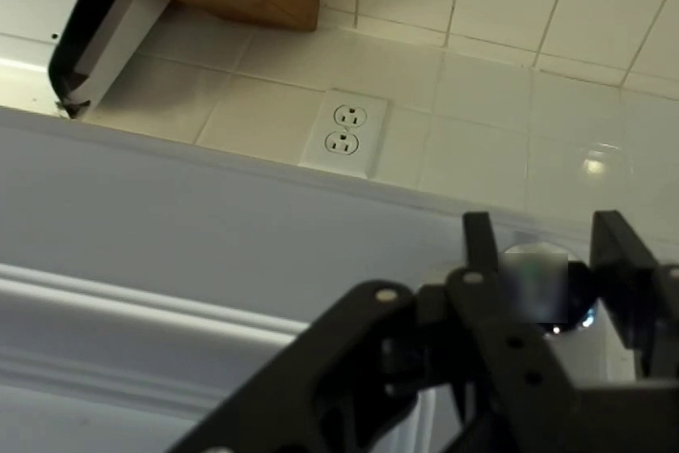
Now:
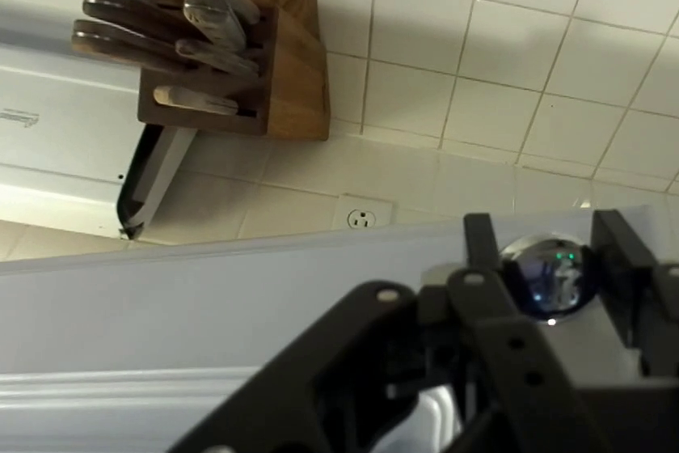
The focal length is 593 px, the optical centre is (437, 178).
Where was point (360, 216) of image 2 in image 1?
[349, 112]
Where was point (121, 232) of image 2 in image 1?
[59, 107]
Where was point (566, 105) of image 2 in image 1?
out of view
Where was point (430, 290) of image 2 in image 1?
on the gripper
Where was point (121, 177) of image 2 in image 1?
[55, 37]
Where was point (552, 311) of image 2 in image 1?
moved
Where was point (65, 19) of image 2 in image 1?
out of view
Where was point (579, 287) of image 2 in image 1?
moved
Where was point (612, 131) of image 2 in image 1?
[648, 23]
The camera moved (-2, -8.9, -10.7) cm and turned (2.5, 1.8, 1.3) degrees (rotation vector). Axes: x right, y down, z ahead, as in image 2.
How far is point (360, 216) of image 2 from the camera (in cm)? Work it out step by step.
Match in image 1: (349, 112)
Lens distortion: small
Corrected for the turn = (349, 112) rotated by (-2.5, -1.8, -1.3) degrees = (329, 140)
Shift in y = 140 - 216 = -76 px
Pixels from centre = 140 - 178 = -38 px
Depth = (focal length * move down - pixels from centre * move ahead) / shift = (593 * (-8.9) - (-38) * (-10.7)) / (-76) = (-5277.7 - 406.6) / (-76) = -5684.3 / (-76) = 74.8 cm
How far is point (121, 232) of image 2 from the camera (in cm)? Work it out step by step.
Match in image 1: (59, 107)
Lens distortion: small
Corrected for the turn = (59, 107) rotated by (-2.5, -1.8, -1.3) degrees = (33, 141)
Shift in y = 141 - 232 = -91 px
Pixels from centre = 141 - 178 = -37 px
Depth = (focal length * move down - pixels from centre * move ahead) / shift = (593 * (-8.9) - (-37) * (-10.7)) / (-91) = (-5277.7 - 395.9) / (-91) = -5673.6 / (-91) = 62.3 cm
